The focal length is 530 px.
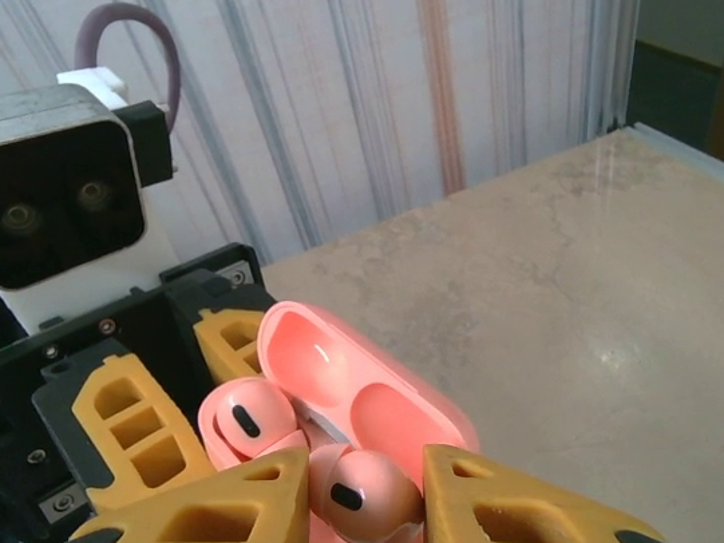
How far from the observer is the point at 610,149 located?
0.707 meters

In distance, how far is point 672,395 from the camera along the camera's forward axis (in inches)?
16.58

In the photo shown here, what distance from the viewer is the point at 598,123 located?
2.573 feet

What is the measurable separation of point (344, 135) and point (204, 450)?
1.977 ft

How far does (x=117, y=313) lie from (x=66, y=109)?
0.059 m

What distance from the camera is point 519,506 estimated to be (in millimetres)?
71

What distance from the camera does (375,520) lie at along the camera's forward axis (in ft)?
0.273

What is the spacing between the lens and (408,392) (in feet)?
0.327

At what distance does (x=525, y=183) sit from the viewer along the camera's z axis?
69.0cm

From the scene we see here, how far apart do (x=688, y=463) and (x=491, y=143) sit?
1.664 feet

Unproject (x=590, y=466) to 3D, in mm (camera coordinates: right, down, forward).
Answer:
(173, 147, 392)

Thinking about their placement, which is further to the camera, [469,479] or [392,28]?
[392,28]

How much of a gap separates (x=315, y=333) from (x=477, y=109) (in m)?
0.673

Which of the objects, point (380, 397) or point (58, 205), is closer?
point (380, 397)

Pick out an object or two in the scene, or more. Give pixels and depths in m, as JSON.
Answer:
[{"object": "open lid", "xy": [368, 392], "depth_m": 0.107}]

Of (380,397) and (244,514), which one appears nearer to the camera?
(244,514)

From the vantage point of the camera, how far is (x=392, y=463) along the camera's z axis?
88 mm

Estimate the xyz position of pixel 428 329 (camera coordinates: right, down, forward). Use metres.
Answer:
(0.068, 0.059, 0.533)
